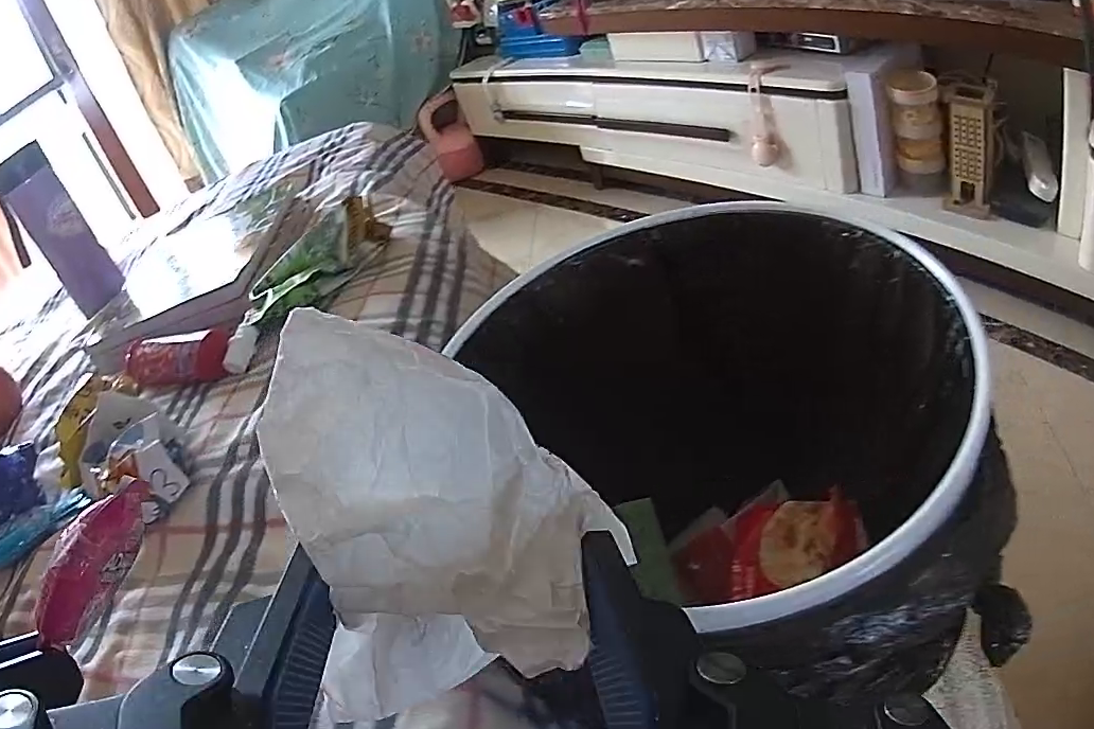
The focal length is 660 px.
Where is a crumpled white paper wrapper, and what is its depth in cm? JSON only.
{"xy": [428, 487], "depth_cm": 10.1}
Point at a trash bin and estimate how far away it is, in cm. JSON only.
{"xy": [958, 477], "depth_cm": 12.8}
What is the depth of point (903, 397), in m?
0.21
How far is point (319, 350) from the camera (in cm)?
10.6
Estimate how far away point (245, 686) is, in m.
0.07
